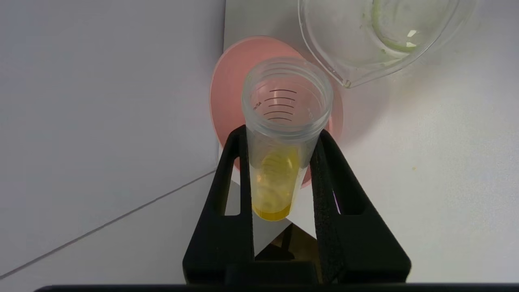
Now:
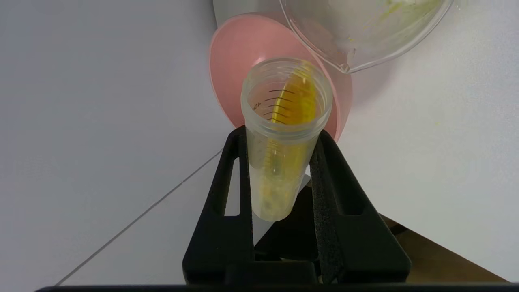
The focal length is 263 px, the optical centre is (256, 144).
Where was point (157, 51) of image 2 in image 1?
[163, 61]
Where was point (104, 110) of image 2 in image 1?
[97, 101]
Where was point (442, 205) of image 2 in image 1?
[415, 257]
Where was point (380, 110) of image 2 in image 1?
[364, 152]
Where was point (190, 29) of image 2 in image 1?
[198, 52]
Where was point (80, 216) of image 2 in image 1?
[29, 210]
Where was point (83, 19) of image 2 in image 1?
[106, 12]
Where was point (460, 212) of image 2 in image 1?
[432, 266]
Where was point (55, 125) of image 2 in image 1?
[41, 102]
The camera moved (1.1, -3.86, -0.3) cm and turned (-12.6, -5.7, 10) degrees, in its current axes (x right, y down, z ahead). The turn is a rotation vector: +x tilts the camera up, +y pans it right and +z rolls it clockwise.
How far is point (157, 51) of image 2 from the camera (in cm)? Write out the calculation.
Same point in image 1: (163, 61)
Lens distortion: small
Without the rotation = (163, 61) rotated by (12.6, 5.7, -10) degrees = (166, 13)
Disparity in y = 13 - 51 = -38 px
Pixels from centre = 13 - 144 = -131 px
Depth = (focal length · move down - pixels from centre · move ahead) / disparity = (263 · (-3.86) - (-131) · (-0.3)) / (-38) = (-1015.18 - 39.3) / (-38) = -1054.48 / (-38) = 27.7 cm
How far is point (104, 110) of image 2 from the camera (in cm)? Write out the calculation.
Same point in image 1: (97, 101)
Lens distortion: small
Without the rotation = (97, 101) rotated by (12.6, 5.7, -10) degrees = (114, 70)
Disparity in y = 70 - 110 = -40 px
Pixels from centre = 70 - 144 = -74 px
Depth = (focal length · move down - pixels from centre · move ahead) / disparity = (263 · (-3.86) - (-74) · (-0.3)) / (-40) = (-1015.18 - 22.2) / (-40) = -1037.38 / (-40) = 25.9 cm
